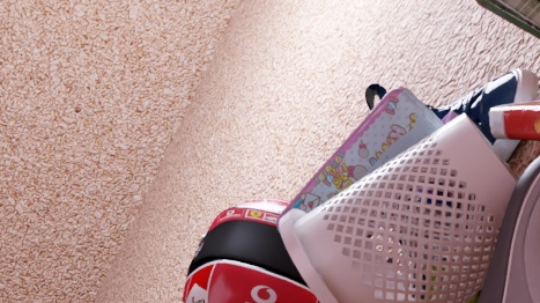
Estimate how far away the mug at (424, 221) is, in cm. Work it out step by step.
Opposite edges: (424, 174), (424, 288)
True size: about 12.8 cm
Apparent size = 288 - 174 = 114 px
Focal length: about 1060 px
Distance from the camera = focal length * true size / apparent size = 1060 * 12.8 / 114 = 119.0 cm
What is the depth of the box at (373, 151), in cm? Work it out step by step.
Opposite edges: (284, 211), (433, 111)
True size: about 19.0 cm
Apparent size = sqrt((433 - 284)^2 + (211 - 111)^2) = 179 px
Distance from the camera = focal length * true size / apparent size = 1060 * 19.0 / 179 = 112.5 cm
